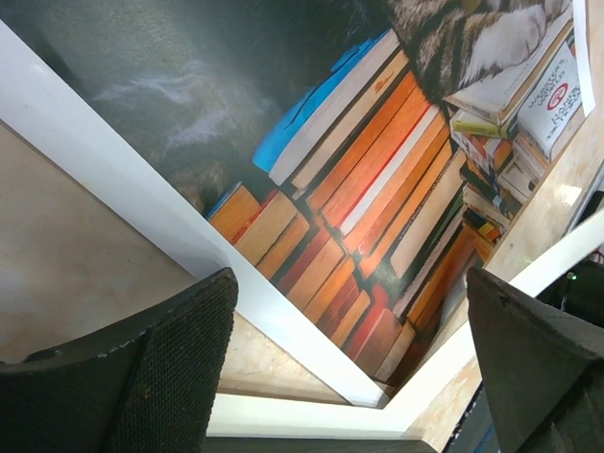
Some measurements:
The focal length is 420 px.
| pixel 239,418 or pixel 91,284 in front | pixel 91,284 |
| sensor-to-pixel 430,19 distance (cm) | 17.8 |
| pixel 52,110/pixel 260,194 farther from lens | pixel 260,194 |
